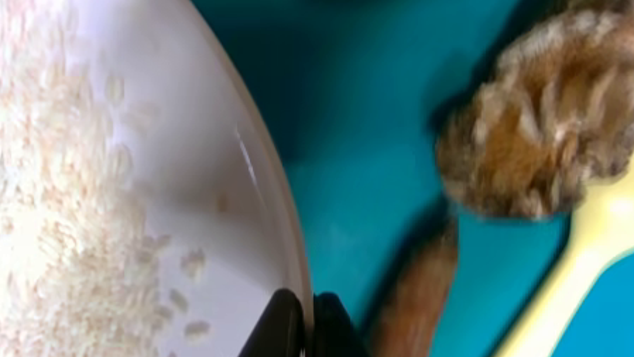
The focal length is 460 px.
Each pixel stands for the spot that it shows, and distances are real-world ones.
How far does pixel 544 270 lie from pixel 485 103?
0.063m

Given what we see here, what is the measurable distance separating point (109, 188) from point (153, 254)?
20mm

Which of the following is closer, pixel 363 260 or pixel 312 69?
pixel 312 69

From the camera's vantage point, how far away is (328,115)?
0.121 m

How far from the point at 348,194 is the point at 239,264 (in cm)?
3.6

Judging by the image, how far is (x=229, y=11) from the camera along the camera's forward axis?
111 mm

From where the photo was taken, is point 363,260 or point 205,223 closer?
point 205,223

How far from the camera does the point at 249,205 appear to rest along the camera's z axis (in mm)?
113

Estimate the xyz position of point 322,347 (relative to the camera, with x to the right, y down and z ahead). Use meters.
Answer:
(0.001, 0.025, 0.071)

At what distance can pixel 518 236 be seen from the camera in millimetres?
135

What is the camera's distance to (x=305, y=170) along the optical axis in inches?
5.00

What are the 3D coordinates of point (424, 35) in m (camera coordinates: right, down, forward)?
(0.027, -0.035, 0.113)

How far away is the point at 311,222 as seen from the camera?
0.133m

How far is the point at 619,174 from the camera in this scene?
106 mm

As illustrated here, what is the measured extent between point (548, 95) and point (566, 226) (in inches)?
1.93

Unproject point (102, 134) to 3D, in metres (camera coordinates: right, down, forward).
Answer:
(-0.054, -0.011, 0.113)

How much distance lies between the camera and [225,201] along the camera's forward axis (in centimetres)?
11.5

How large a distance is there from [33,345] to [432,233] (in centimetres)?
11.4

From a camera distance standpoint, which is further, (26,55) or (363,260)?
(363,260)

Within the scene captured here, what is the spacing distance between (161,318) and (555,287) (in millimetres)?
112

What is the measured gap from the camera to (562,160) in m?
0.109
